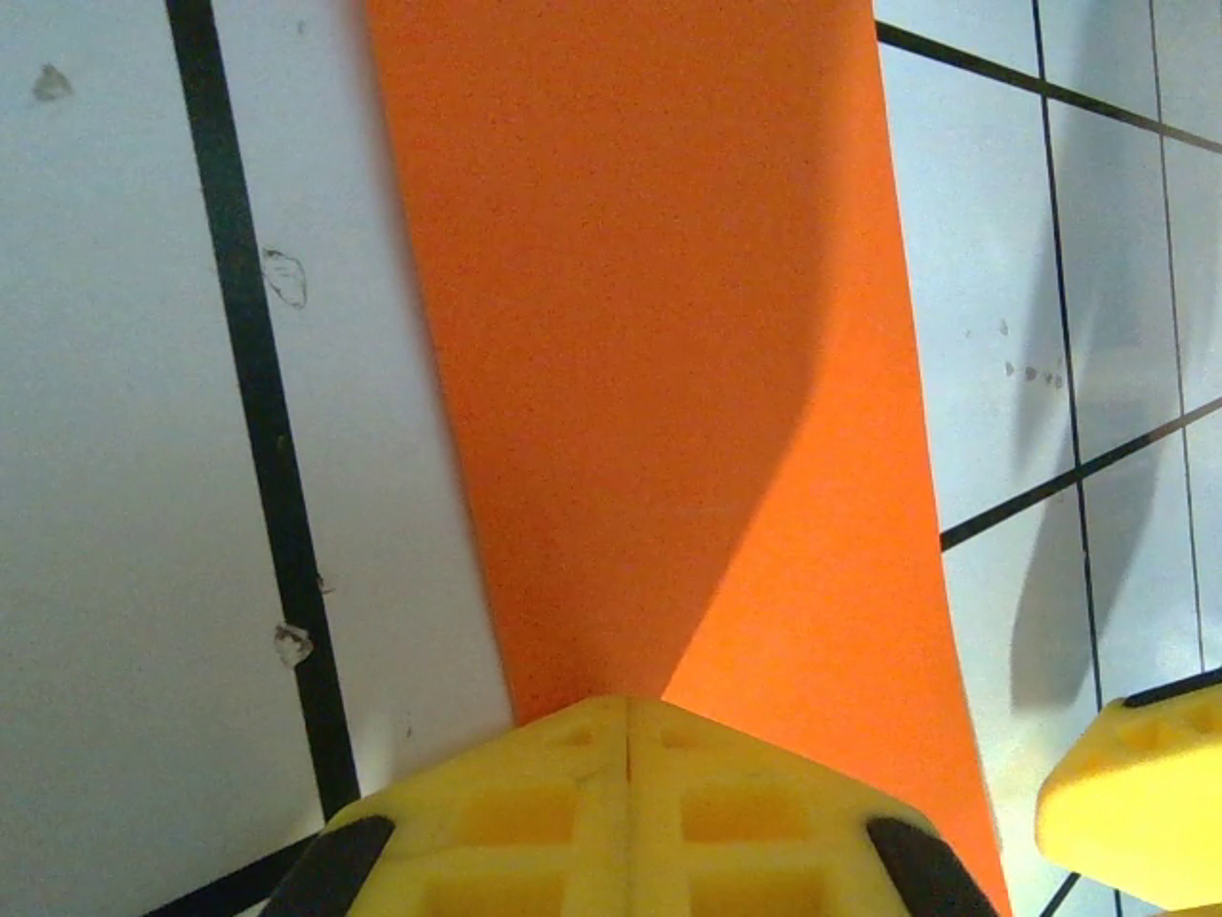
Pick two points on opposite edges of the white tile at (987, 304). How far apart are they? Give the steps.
True size ≈ 9.4 cm
Opposite edges: (958, 71), (1012, 494)
Apparent size = √((1012 - 958)² + (494 - 71)²) = 426 px
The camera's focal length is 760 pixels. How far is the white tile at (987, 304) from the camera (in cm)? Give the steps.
Distance from the camera = focal length × true size / apparent size = 760 × 9.4 / 426 = 16.8 cm
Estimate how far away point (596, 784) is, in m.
0.070
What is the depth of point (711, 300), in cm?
11.0
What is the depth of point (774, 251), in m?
0.120
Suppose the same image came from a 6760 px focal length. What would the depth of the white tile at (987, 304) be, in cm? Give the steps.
Distance from the camera = focal length × true size / apparent size = 6760 × 9.4 / 426 = 149.2 cm
